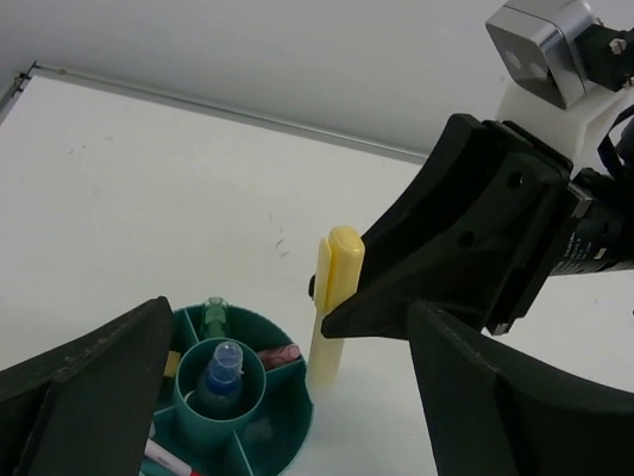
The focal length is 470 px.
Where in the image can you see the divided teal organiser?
(282,452)

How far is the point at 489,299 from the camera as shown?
222 mm

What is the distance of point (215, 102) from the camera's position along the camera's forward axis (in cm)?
73.9

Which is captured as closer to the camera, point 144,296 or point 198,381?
point 198,381

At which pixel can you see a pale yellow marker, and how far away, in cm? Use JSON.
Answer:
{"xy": [336, 304], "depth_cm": 22.4}

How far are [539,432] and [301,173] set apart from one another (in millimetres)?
612

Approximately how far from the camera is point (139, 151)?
60.2 cm

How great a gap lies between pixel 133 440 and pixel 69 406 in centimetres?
3.6

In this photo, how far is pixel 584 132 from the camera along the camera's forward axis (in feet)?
0.65

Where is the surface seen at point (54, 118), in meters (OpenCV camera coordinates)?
(-0.339, -0.154, 0.595)

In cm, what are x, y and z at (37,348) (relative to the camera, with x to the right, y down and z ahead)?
(-25.2, 9.9, 41.0)

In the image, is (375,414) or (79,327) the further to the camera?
(375,414)

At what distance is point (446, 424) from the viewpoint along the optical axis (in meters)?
0.11

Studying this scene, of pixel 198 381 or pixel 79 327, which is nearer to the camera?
pixel 198 381

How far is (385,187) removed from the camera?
0.70 metres

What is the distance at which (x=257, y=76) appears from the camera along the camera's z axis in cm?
72.0

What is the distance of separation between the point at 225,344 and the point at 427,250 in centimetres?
14.5

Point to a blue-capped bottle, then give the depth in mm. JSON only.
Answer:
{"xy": [224, 369], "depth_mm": 286}

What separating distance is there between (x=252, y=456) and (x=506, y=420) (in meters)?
0.33

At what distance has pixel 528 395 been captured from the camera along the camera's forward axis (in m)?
0.07
